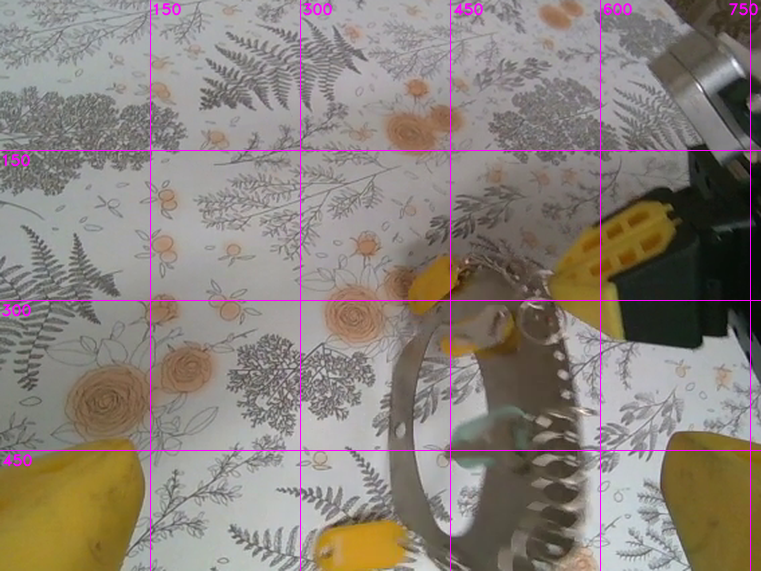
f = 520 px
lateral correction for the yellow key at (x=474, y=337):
Right.
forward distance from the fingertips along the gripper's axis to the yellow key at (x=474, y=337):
16.1 cm.
